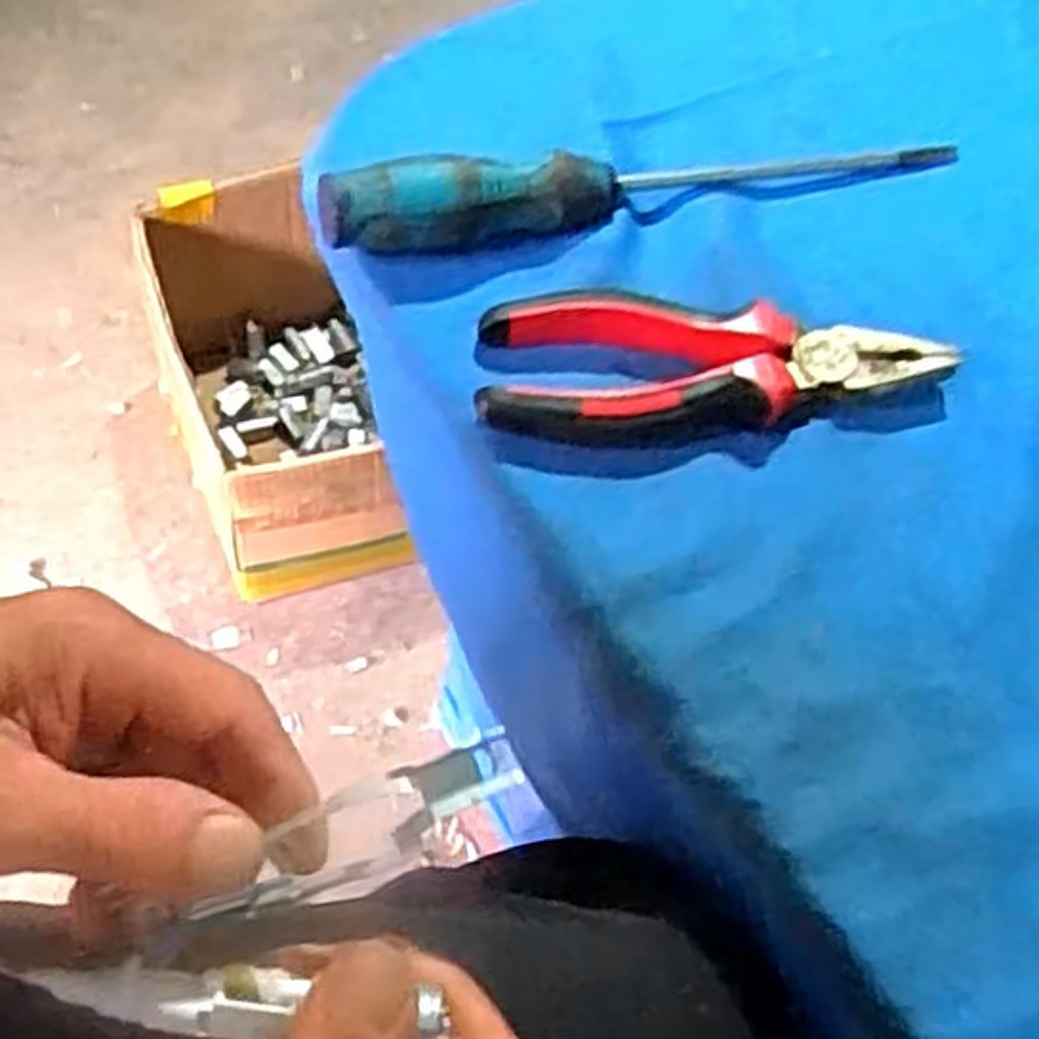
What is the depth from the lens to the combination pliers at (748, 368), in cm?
41.8
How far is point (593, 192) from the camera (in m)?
0.433
